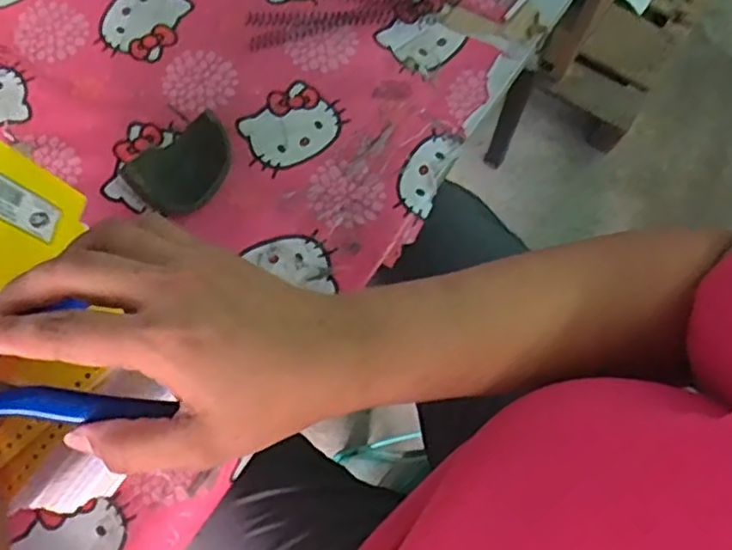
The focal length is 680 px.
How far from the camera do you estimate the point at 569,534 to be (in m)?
0.227

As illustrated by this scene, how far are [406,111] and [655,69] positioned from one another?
93.2cm

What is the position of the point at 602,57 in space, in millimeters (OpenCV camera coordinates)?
(463, -426, 1331)

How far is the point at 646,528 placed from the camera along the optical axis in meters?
0.196

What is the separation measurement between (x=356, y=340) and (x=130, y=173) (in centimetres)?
33.5

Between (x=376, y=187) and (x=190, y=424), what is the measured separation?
13.62 inches

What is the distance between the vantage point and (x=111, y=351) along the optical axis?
25.6cm

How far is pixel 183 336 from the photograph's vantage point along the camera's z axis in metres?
0.256

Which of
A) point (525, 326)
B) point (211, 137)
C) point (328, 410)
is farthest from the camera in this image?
point (211, 137)

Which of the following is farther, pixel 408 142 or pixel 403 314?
pixel 408 142

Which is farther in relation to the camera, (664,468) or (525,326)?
(525,326)

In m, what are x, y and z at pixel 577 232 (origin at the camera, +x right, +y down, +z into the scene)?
(0.430, -0.086, 1.380)

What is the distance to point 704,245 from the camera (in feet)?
1.116

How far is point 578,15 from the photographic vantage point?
113.4 cm

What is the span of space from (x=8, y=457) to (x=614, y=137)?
1.233 meters

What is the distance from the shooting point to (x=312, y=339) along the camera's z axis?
0.945ft

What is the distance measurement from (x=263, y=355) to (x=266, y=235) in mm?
307

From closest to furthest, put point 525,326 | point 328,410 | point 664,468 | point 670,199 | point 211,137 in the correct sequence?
point 664,468 < point 328,410 < point 525,326 < point 211,137 < point 670,199

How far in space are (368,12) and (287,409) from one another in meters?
0.459

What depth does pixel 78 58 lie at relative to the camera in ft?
2.023

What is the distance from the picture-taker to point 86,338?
25.7 cm

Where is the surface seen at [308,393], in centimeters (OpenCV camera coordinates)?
(-2.4, 5.0, 28.6)

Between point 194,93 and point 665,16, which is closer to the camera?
point 194,93
